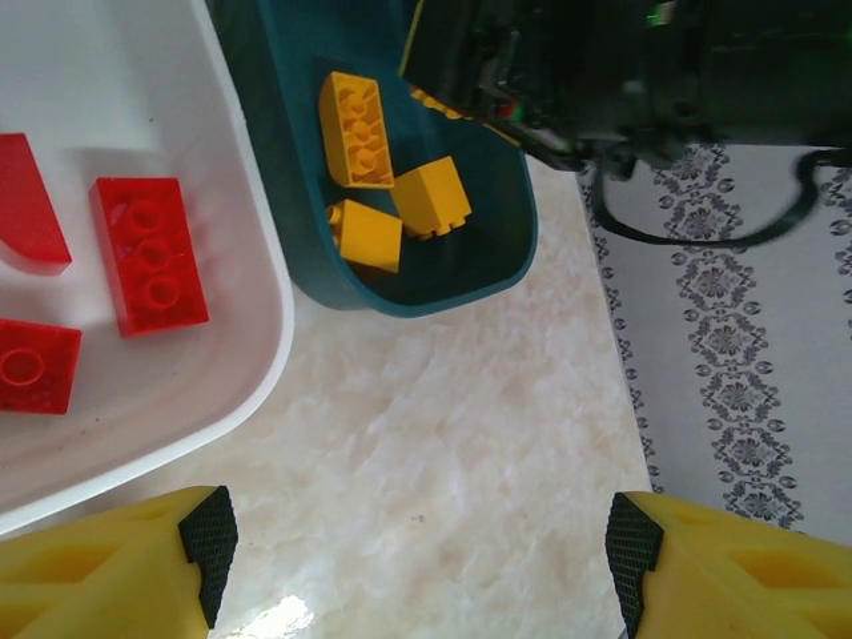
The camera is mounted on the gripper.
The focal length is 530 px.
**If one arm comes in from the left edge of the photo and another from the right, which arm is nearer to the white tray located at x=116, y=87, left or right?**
left

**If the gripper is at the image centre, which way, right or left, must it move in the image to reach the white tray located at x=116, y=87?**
left

